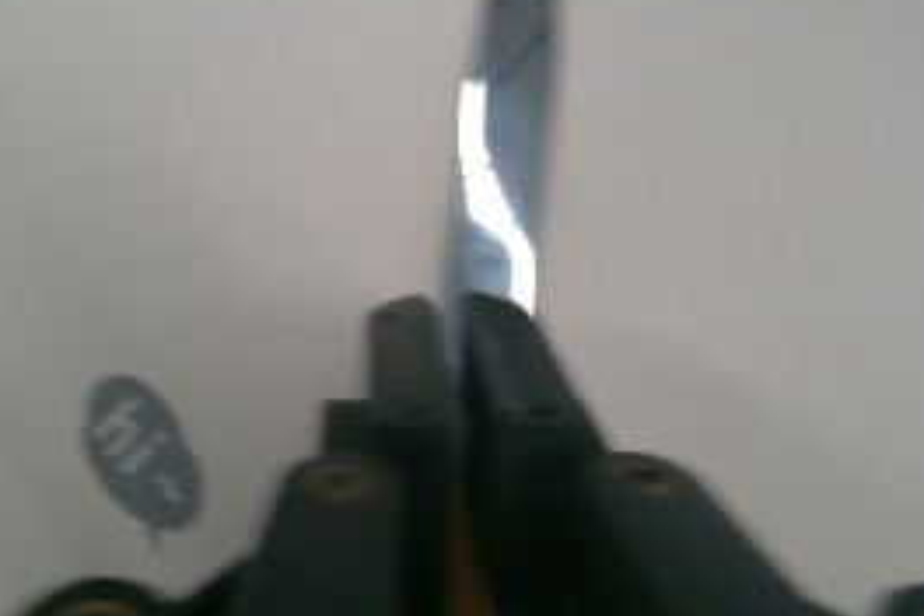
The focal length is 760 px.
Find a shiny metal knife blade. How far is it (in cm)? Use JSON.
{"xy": [505, 85], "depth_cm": 14.9}
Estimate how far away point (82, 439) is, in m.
0.147
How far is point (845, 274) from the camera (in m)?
0.133
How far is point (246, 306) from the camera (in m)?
0.148
